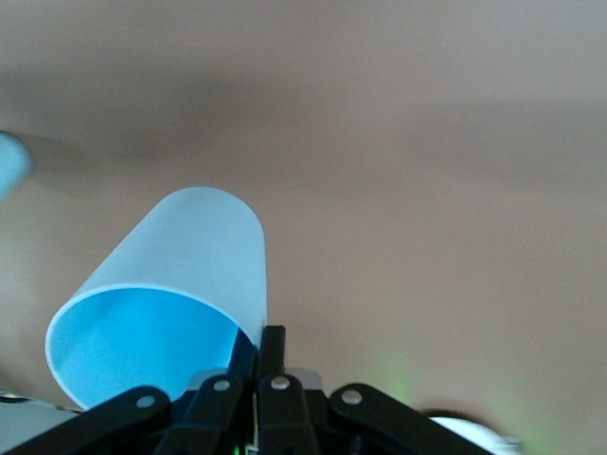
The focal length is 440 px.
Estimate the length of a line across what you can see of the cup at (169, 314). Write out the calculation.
True size ≈ 9.8 cm
Edge pixels: (82, 406), (258, 221)
Size in pixels = sqrt((258 - 82)^2 + (406 - 221)^2) = 255 px
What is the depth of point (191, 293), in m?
0.132
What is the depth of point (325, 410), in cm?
11.1
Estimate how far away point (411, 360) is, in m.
0.530
